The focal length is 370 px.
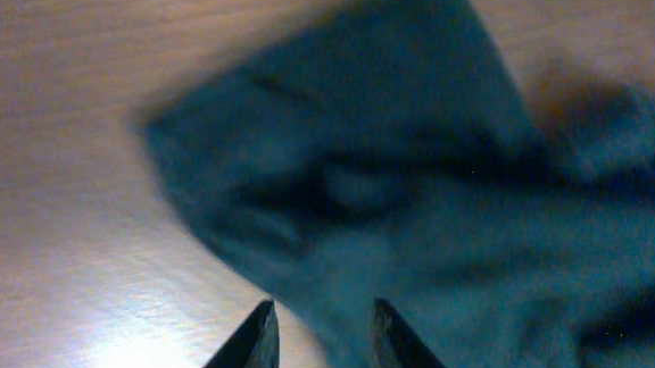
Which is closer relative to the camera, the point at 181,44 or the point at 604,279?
the point at 181,44

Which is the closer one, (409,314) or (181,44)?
(181,44)

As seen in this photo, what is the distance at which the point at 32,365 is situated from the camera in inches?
4.90

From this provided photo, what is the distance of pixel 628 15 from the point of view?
11.7 cm

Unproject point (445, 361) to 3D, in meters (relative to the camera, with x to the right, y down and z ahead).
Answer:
(0.046, 0.069, 0.141)

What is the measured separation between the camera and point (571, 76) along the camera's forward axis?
12.0 cm

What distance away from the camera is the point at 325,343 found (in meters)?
0.134

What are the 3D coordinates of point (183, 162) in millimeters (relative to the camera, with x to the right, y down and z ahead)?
(-44, -6, 113)

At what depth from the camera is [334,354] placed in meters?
0.136

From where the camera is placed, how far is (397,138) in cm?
11.8

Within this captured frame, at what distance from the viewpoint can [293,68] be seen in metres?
0.110

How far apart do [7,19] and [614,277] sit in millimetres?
214

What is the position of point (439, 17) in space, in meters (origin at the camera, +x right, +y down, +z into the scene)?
(0.034, -0.050, 0.110)

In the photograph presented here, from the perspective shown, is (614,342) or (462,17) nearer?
(462,17)

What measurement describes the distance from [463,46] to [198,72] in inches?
3.15

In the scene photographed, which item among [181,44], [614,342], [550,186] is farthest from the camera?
[614,342]

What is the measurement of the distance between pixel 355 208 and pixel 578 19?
92 millimetres

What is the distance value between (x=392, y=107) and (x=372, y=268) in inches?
2.16

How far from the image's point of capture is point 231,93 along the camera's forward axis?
0.360 ft

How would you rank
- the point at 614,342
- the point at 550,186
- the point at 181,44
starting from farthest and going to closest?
the point at 614,342
the point at 550,186
the point at 181,44

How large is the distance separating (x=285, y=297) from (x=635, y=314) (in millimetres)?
139

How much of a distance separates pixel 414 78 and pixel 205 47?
63 mm

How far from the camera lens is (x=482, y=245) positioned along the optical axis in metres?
0.128
